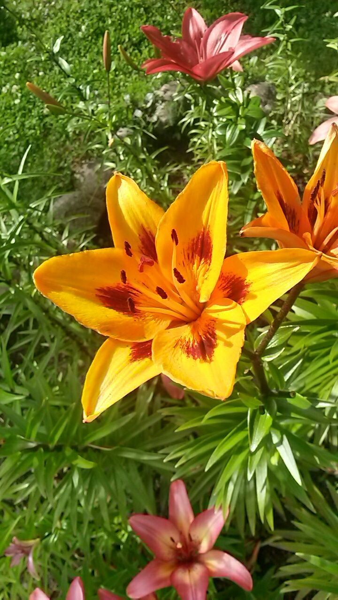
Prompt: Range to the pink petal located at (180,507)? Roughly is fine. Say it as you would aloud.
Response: twenty-five inches

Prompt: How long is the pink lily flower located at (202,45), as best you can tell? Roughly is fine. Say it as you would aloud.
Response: five inches

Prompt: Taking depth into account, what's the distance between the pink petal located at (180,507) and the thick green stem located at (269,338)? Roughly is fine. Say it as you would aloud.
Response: eight inches

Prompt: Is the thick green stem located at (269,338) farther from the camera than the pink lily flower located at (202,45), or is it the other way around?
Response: the pink lily flower

